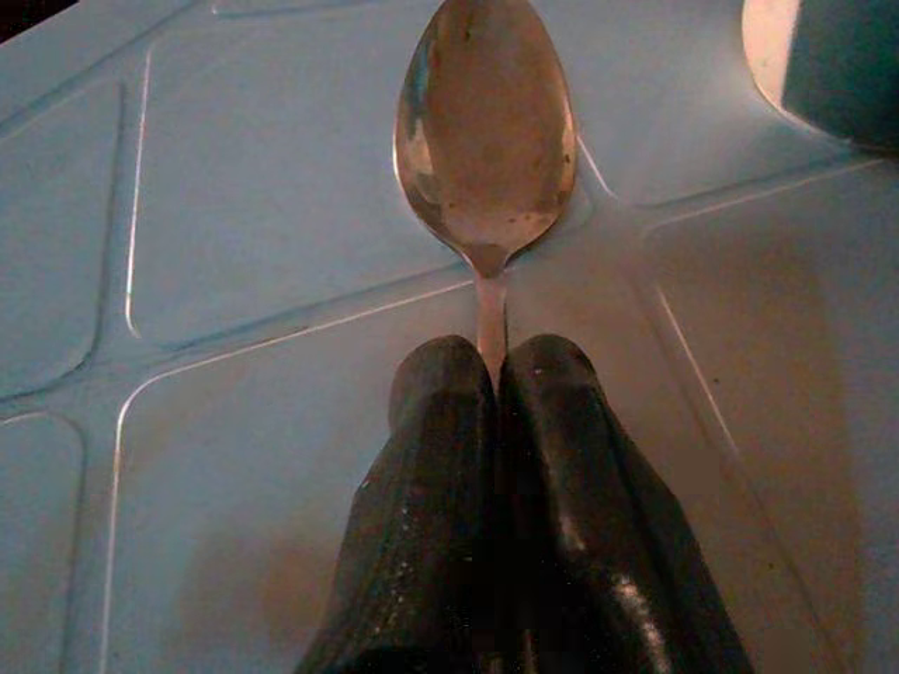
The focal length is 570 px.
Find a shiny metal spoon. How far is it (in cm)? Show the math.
Pixel: (488, 132)
Opposite edges: (402, 192), (572, 192)
Apparent span = 572 - 402 = 170 px
Physical span ≈ 3.7 cm
Depth = focal length * physical span / apparent span = 570 * 3.7 / 170 = 12.4 cm
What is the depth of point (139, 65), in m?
0.143
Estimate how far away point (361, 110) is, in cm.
12.7
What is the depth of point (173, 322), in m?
0.112
